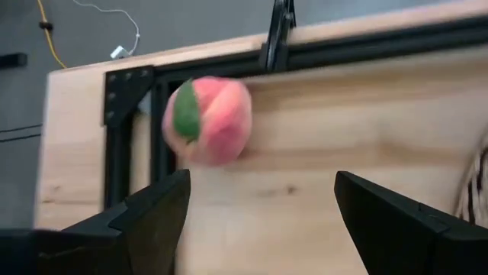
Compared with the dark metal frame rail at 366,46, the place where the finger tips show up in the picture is lower.
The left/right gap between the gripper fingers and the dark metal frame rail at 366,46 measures 10.1 cm right.
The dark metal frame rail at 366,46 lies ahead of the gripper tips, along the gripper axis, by 14.6 cm.
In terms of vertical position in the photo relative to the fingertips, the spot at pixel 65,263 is further down.
